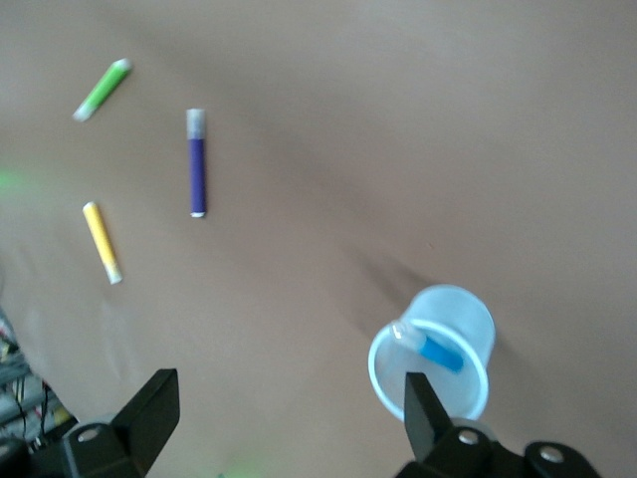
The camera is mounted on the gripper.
<question>How far from the cup @ (473, 328) is pixel (84, 153)? Give it in centimetres. Roughly is fine. Format: JSON</question>
<answer>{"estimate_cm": 61}</answer>
<question>Which lies at the greater depth: pixel (84, 153) or the blue marker @ (436, 352)? Format: JSON</question>
<answer>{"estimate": "pixel (84, 153)"}</answer>
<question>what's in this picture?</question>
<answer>A wrist view of a brownish-grey surface with green, yellow and purple-blue markers lying on it, a light blue cup with a blue marker inside, and black gripper fingers at the bottom edge.</answer>
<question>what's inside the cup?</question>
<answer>A blue marker</answer>
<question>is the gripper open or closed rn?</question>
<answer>Open</answer>
